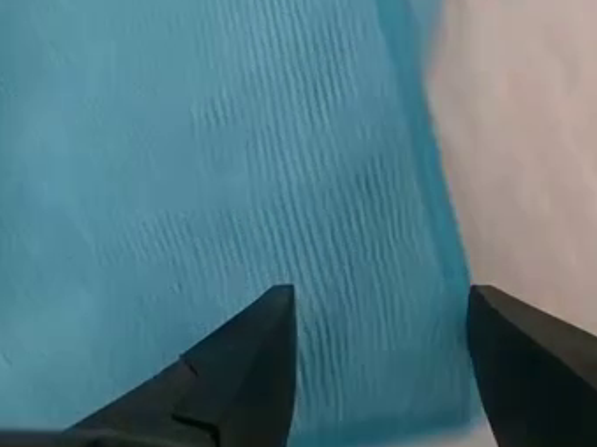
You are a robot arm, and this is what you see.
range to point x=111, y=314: 5.7 in
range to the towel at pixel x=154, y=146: 5.9 in
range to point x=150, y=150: 5.9 in
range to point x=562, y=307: 5.0 in
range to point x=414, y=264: 5.4 in
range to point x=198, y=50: 5.9 in
